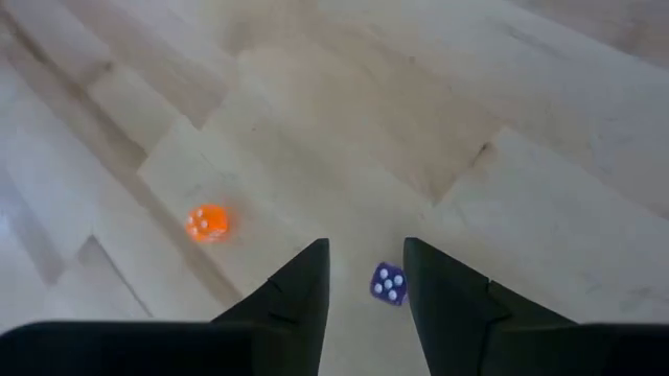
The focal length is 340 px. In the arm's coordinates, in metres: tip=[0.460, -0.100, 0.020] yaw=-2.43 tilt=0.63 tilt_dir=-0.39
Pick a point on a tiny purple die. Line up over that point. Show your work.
Tiny purple die: pixel (389, 282)
Where the gripper would land: (388, 252)
Error right in the picture ~ 0.001 m
Error up in the picture ~ -0.011 m
Picture right, in the arm's axes = (cos(yaw), sin(yaw)) = (cos(-2.43), sin(-2.43)) = (-0.757, -0.653)
Picture up, in the arm's axes = (-sin(yaw), cos(yaw)) = (0.653, -0.757)
Move = error right * picture right + error up * picture up = 0.001 * (-0.757, -0.653) + (-0.011) * (0.653, -0.757) = (-0.008, 0.008) m
New position = tip + move = (0.460, -0.100) + (-0.008, 0.008) = (0.452, -0.092) m
Distance to move = sqrt((-0.008)**2 + 0.008**2) = 0.011 m
Already lined up (within 0.02 m)? 0.011 < 0.02, so yes
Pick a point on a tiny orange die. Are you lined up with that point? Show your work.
Tiny orange die: pixel (207, 224)
Where the gripper would land: (388, 252)
Error right in the picture ~ -0.083 m
Error up in the picture ~ 0.014 m
Picture right, in the arm's axes = (cos(yaw), sin(yaw)) = (cos(-2.43), sin(-2.43)) = (-0.757, -0.653)
Picture up, in the arm's axes = (-sin(yaw), cos(yaw)) = (0.653, -0.757)
Move = error right * picture right + error up * picture up = -0.083 * (-0.757, -0.653) + 0.014 * (0.653, -0.757) = (0.072, 0.044) m
New position = tip + move = (0.460, -0.100) + (0.072, 0.044) = (0.532, -0.056) m
Distance to move = sqrt(0.072**2 + 0.044**2) = 0.084 m
Lined up (within 0.02 m)? 0.084 >= 0.02, so no
